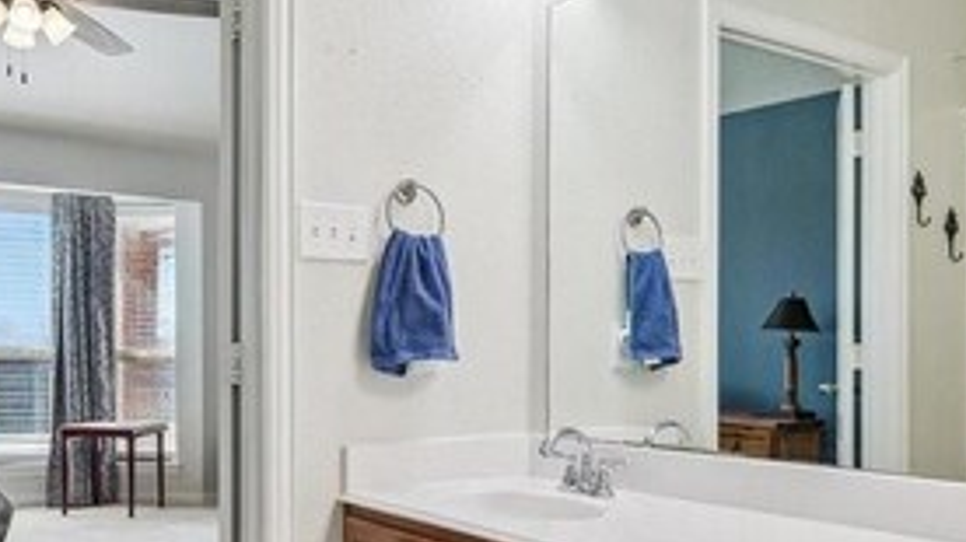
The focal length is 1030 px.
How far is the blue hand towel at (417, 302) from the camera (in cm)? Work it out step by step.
Edge pixels: (396, 227), (406, 372)
Actual span ≈ 31.4 cm
Span in pixels = √((406 - 396)² + (372 - 227)²) = 145 px
Distance = focal length · actual span / span in pixels = 1030 · 31.4 / 145 = 223.0 cm
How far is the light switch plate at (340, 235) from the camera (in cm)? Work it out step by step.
Edge pixels: (298, 231), (372, 231)
Actual span ≈ 15.7 cm
Span in pixels = 372 - 298 = 74 px
Distance = focal length · actual span / span in pixels = 1030 · 15.7 / 74 = 218.5 cm
